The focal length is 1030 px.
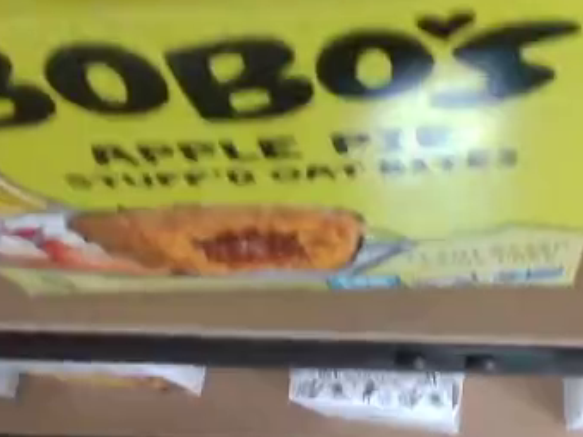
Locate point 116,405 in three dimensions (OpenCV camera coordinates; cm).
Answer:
(-16.2, 17.2, 96.0)

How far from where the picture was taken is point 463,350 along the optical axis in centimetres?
28.6

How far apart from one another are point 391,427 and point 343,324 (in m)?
0.631

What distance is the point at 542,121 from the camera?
6.87 inches

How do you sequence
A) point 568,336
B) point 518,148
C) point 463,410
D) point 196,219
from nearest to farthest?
point 518,148
point 196,219
point 568,336
point 463,410

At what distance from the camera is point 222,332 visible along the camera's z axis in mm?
291

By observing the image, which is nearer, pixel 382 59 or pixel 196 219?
pixel 382 59

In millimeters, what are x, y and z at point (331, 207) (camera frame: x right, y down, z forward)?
(8, -2, 214)

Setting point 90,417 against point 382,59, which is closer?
point 382,59

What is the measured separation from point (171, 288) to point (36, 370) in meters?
0.582

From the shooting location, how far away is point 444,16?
14.4 centimetres

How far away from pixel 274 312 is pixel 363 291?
0.086 feet

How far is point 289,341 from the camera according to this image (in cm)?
29.5

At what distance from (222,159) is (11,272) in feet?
0.362

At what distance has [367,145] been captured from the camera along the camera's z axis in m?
0.185

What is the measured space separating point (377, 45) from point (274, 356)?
0.183m

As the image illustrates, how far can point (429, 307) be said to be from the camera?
27.8 centimetres

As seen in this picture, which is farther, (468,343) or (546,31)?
(468,343)

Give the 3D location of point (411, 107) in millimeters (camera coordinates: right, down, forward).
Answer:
(20, -18, 170)

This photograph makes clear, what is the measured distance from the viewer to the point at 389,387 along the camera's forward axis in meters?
0.732

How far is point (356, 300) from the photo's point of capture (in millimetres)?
282

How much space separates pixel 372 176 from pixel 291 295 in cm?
9.4

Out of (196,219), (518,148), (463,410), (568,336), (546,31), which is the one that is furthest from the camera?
(463,410)
